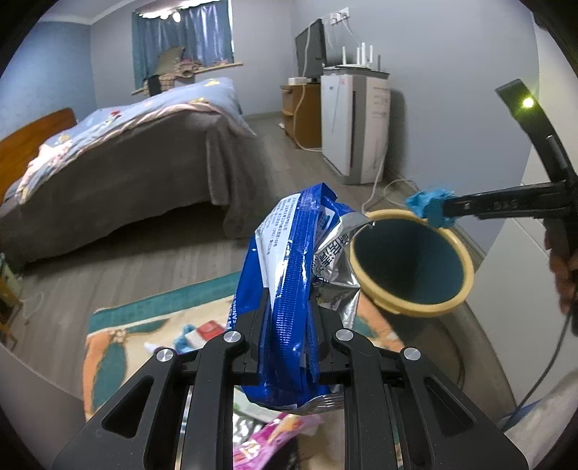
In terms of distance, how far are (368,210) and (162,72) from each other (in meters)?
3.343

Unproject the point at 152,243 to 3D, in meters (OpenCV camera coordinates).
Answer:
(-0.588, 0.020, 0.829)

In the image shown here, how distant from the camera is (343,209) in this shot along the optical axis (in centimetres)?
14.6

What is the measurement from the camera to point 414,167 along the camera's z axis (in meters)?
0.906

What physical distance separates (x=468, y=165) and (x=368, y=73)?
587 millimetres

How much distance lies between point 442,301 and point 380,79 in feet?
3.117

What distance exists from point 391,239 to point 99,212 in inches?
41.67

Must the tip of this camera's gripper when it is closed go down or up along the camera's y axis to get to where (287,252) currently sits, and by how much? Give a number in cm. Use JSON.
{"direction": "up", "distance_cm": 2.7}

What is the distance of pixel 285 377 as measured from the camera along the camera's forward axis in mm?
88

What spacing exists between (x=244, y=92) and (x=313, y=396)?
332.2cm

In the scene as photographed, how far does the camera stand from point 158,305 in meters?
0.323

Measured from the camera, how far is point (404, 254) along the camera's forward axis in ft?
1.604

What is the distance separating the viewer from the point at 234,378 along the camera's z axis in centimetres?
6.4

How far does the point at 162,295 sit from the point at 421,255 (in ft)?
1.823

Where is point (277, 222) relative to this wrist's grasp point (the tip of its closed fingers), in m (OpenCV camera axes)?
(-0.007, -0.045, 0.016)

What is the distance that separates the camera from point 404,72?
71.7 cm

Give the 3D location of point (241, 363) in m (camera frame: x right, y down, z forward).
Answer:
(-0.017, 0.044, 0.068)

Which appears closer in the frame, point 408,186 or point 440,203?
point 440,203

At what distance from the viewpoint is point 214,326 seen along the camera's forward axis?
0.264m

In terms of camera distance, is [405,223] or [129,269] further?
[129,269]

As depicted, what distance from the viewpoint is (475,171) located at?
556 mm

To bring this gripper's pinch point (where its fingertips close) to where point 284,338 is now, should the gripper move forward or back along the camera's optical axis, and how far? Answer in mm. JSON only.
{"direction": "back", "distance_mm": 35}

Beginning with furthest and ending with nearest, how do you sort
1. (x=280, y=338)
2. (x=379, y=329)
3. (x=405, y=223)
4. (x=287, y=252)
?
(x=405, y=223) > (x=379, y=329) > (x=287, y=252) > (x=280, y=338)

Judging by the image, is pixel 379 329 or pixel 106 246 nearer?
pixel 379 329

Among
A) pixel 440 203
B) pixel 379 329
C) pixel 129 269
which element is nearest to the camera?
pixel 440 203

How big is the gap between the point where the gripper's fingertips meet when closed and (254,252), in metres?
0.036

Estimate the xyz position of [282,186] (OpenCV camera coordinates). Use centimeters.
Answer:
(-3.5, -26.7, 112.3)
